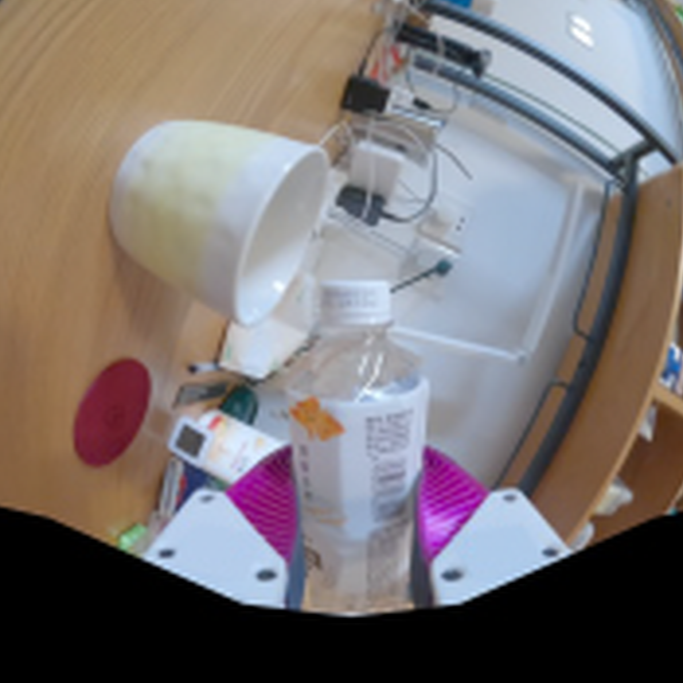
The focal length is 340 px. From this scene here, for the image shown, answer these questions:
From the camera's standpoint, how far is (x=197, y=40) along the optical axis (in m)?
0.098

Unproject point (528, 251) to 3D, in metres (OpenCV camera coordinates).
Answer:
(0.340, -0.156, 0.536)

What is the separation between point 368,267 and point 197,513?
1.651ft

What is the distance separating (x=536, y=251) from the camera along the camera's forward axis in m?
0.535

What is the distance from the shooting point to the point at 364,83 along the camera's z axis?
31.4cm

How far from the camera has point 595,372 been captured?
428 mm

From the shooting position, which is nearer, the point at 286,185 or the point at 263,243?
the point at 286,185

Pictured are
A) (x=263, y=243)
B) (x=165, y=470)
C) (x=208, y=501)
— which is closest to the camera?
(x=208, y=501)

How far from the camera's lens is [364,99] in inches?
12.98

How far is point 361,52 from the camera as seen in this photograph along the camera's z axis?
0.292m

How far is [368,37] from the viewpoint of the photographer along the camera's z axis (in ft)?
0.920

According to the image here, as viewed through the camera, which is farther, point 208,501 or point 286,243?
point 286,243

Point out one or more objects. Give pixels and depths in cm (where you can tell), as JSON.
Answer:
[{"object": "cream-coloured plastic bucket", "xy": [228, 224], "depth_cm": 10.5}, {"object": "clear plastic water bottle", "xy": [368, 458]}, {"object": "black metal rack", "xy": [575, 76], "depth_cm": 29.2}, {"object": "small magenta disc", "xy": [111, 419], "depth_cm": 18.5}, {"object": "wooden table", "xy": [33, 146]}]

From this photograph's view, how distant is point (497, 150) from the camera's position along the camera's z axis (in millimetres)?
518

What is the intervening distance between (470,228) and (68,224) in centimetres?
57.3

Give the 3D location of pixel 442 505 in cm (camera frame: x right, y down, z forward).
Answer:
(3.1, 5.3, 9.5)

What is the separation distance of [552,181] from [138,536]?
0.846 meters

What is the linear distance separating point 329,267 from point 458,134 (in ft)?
1.149
